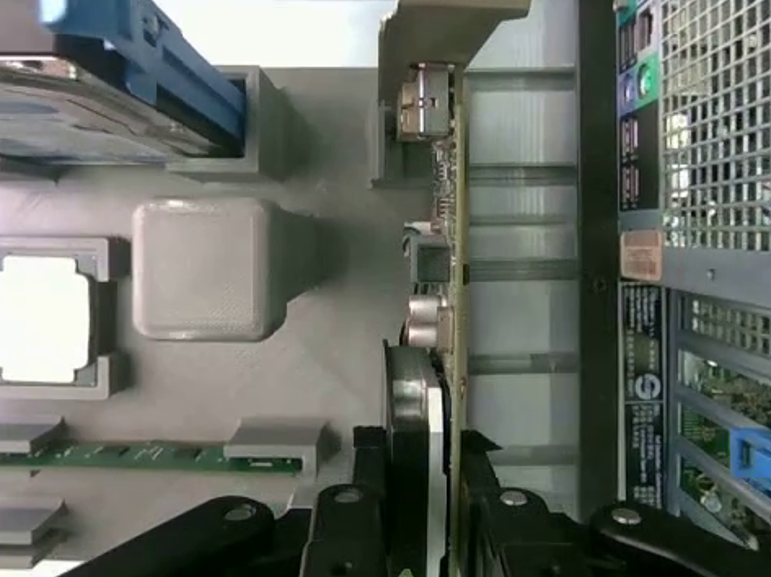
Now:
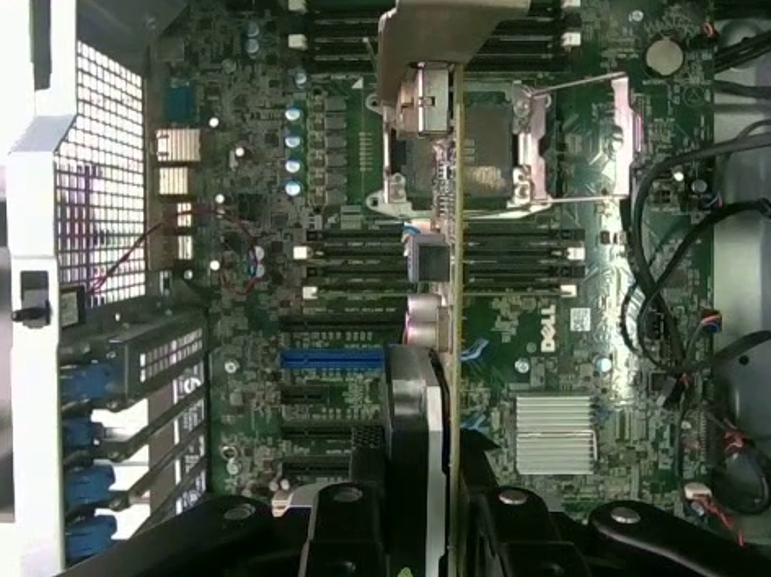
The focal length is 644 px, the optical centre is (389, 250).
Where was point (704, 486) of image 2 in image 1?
out of view
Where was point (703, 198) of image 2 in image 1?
out of view
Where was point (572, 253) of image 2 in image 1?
out of view
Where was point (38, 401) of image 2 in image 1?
out of view
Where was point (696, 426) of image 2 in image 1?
out of view
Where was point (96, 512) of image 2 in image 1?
out of view
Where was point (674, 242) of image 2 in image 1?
out of view
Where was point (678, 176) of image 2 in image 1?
out of view
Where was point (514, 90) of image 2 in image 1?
out of view
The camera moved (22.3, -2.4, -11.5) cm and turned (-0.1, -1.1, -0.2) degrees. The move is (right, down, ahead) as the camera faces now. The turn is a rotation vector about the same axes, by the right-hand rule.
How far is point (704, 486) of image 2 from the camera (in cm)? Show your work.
Match in image 1: out of view, so can't triangulate
Estimated depth ≈ 35.8 cm
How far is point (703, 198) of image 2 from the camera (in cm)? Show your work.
Match in image 1: out of view, so can't triangulate
Estimated depth ≈ 35.0 cm
